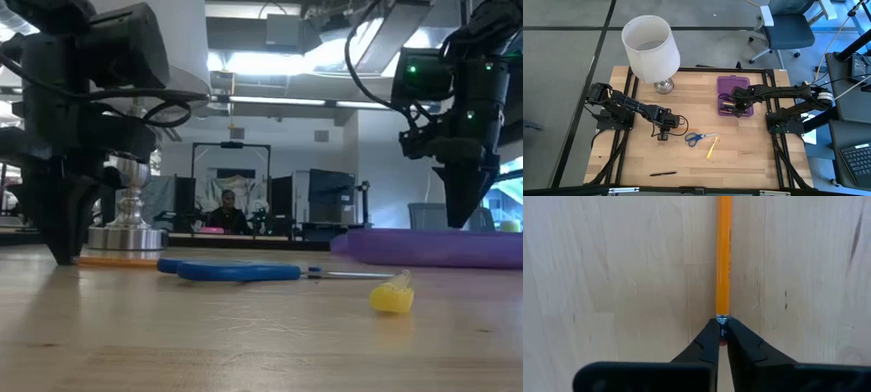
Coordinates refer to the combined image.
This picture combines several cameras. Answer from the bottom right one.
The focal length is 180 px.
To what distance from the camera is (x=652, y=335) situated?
3.84 inches

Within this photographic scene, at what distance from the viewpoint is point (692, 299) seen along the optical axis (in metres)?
0.093

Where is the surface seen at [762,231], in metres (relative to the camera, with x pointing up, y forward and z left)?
(0.031, 0.086, -0.031)

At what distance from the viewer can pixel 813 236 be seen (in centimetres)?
8.5

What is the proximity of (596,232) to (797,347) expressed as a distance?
0.403 ft

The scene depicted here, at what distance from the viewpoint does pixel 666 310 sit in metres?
0.095

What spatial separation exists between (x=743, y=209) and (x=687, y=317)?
0.198 feet

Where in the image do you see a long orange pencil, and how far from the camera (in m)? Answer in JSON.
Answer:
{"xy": [723, 256], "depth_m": 0.088}

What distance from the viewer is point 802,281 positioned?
0.294 feet

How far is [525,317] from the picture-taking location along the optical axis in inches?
3.84

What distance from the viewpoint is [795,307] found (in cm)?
9.2

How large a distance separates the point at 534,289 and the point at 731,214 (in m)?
0.111

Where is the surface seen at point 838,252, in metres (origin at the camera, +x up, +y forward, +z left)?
(0.022, 0.086, -0.069)

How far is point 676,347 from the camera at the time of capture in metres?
0.098

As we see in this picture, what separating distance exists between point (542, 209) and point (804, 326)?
14.7cm
